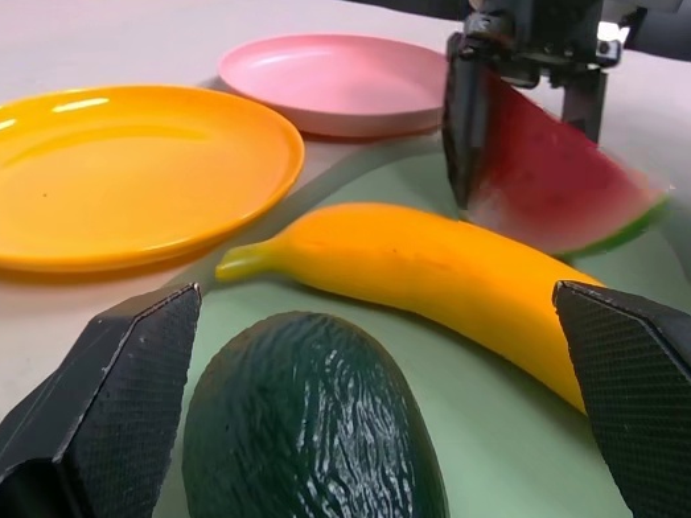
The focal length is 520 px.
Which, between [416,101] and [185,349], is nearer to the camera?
[185,349]

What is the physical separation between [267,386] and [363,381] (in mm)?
22

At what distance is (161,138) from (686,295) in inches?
10.89

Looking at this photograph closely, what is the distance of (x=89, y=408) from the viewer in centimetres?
6.0

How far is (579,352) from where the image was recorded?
0.09m

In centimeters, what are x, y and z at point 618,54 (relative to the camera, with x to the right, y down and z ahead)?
(12.3, -9.2, 23.4)

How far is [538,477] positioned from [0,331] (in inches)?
7.15

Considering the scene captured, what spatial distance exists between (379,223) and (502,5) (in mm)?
117

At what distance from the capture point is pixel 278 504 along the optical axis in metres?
0.10

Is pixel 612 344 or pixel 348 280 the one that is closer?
pixel 612 344

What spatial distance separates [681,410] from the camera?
6.6 cm

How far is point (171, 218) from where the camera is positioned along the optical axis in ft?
0.78

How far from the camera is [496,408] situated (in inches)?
6.42

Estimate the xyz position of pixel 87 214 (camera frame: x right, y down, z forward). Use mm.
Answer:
(-121, -21, 240)

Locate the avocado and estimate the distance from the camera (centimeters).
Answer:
[312,445], 10.1 centimeters

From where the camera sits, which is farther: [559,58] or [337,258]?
[559,58]

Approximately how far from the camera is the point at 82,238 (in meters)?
0.22

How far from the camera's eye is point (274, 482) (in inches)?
3.80
